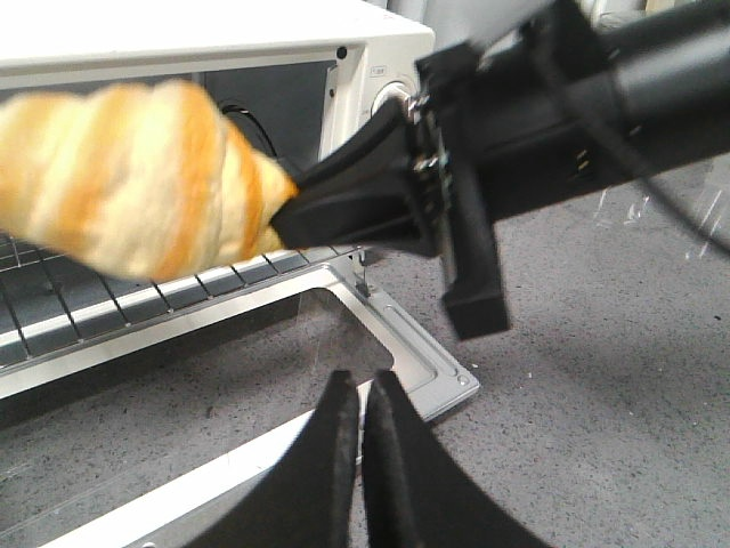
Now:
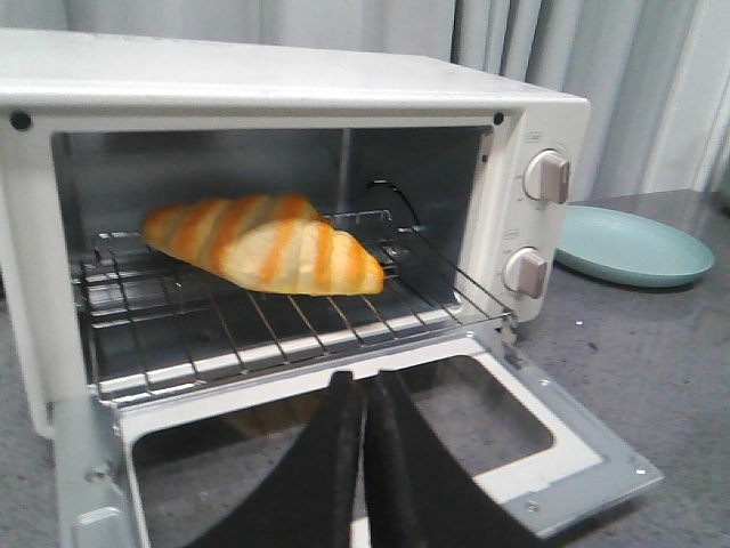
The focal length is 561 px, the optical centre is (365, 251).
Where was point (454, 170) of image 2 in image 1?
[303, 100]
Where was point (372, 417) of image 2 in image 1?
on the gripper
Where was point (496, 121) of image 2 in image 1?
[340, 55]
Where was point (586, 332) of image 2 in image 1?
hidden
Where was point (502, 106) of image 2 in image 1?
[344, 42]
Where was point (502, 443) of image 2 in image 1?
[353, 365]
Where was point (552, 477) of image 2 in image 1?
hidden
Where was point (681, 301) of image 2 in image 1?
hidden
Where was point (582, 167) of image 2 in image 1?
hidden
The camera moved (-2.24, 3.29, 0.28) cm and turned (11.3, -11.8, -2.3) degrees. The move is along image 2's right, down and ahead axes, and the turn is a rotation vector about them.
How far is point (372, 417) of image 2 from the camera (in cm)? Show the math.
Match in image 1: it moves with the camera, so can't triangulate
Depth ≈ 9.2 cm
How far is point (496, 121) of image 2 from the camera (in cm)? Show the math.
Match in image 1: (340, 55)
Lens distortion: small
Corrected for the turn = (340, 55) rotated by (-11.3, 11.8, 2.3) degrees = (461, 173)
Parallax in y = 173 − 121 = 52 px
Pixels from centre = 173 − 251 = -78 px
Depth = (focal length × move down − pixels from centre × move ahead) ÷ parallax = (561 × 3.29 − (-78) × 0.28) ÷ 52 = (1845.69 − (-21.84)) ÷ 52 = 1867.53 ÷ 52 = 35.9 cm
